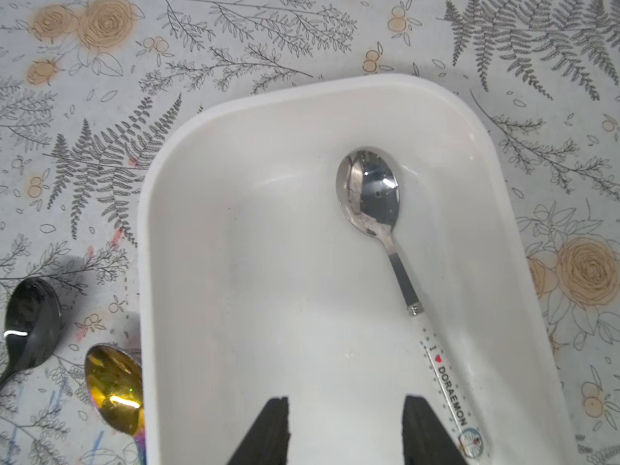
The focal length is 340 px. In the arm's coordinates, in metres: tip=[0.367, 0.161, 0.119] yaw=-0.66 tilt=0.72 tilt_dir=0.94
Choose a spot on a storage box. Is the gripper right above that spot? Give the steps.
Storage box: pixel (266, 257)
Spot straight below the gripper: (351, 368)
Gap right in the picture: about -0.053 m
Gap up in the picture: about 0.058 m
Picture right, in the arm's axes = (cos(yaw), sin(yaw)) = (cos(-0.66), sin(-0.66)) = (0.790, -0.613)
Picture up, in the arm's axes = (-sin(yaw), cos(yaw)) = (0.613, 0.790)
Move = gap right * picture right + gap up * picture up = -0.053 * (0.790, -0.613) + 0.058 * (0.613, 0.790) = (-0.006, 0.078) m
New position = tip + move = (0.367, 0.161) + (-0.006, 0.078) = (0.361, 0.239) m
Length of the move = sqrt((-0.006)^2 + 0.078^2) = 0.078 m
Lined up (within 0.02 m)? 0.078 >= 0.02, so no
